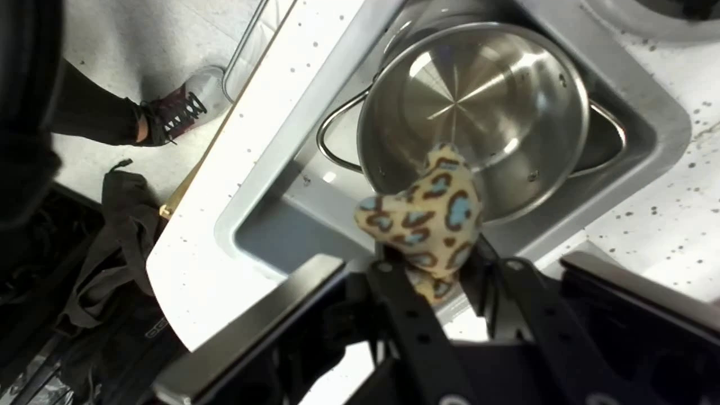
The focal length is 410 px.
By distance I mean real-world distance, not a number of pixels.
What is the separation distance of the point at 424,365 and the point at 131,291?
108.4 cm

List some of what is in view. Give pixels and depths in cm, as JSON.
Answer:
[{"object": "pot", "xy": [477, 107], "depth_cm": 25.9}, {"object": "stuffed toy", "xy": [433, 219], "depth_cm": 13.5}]

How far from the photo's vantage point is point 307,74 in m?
0.228

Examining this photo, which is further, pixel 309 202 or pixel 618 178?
pixel 309 202

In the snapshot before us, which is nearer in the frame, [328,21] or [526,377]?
[526,377]

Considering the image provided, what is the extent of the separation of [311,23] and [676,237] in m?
0.258

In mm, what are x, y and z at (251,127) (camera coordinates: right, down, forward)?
(-65, -46, 249)

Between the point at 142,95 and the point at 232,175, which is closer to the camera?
the point at 232,175

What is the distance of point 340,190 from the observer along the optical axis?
0.348m

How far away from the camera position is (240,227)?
1.018ft

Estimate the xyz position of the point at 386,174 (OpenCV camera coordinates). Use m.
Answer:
(0.018, -0.020, 0.284)

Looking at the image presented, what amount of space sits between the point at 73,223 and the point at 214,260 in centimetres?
92.4

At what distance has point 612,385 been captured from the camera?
7.4 centimetres

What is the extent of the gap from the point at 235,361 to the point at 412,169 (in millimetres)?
225

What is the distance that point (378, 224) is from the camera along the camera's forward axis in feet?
0.453

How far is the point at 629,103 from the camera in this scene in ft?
0.694

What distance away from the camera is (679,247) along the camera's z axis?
266 mm

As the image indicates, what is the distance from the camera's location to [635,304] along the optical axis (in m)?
0.103
